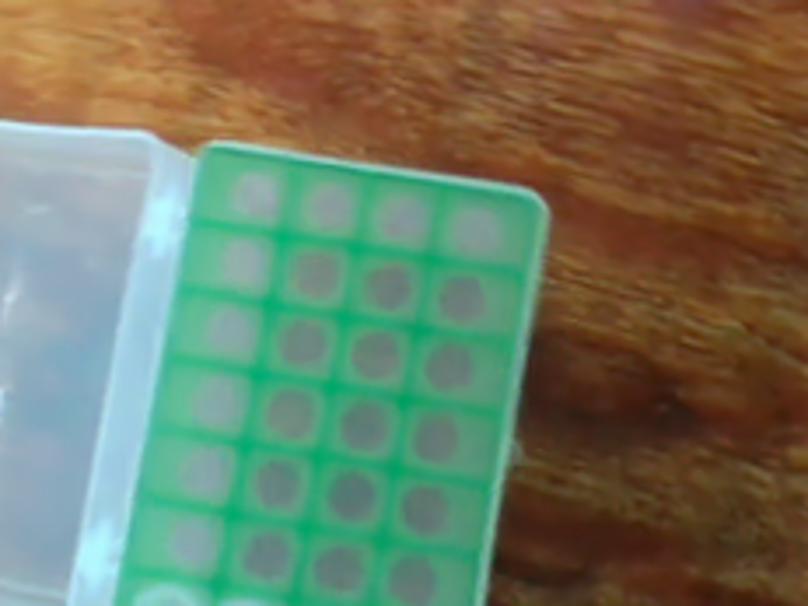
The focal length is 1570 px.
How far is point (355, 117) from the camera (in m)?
0.514
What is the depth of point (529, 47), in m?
0.515
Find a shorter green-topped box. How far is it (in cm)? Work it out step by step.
Pixel: (355, 292)
Opposite edges: (153, 395), (509, 455)
Size in pixels = sqrt((509 - 153)**2 + (455 - 395)**2) = 361 px
Real size ~ 8.5 cm
Distance = focal length * real size / size in pixels = 1570 * 8.5 / 361 = 37.0 cm
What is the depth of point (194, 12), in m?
0.518
